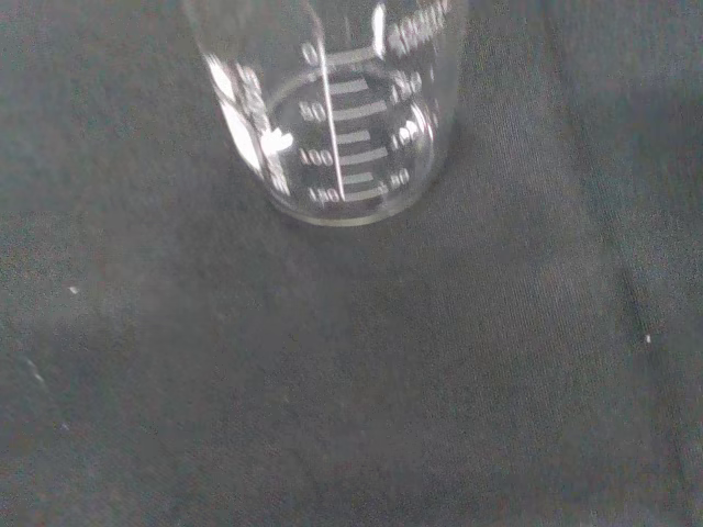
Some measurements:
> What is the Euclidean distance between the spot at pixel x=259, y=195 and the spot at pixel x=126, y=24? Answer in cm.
Roughly 9.0 centimetres
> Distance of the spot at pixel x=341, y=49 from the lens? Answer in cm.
Roughly 13.7 centimetres
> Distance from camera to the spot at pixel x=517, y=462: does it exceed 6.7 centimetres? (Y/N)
Y
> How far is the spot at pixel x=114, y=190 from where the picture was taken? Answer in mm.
Roughly 208 millimetres
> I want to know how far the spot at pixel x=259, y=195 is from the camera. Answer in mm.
Roughly 204 millimetres
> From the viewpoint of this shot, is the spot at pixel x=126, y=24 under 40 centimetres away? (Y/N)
Y
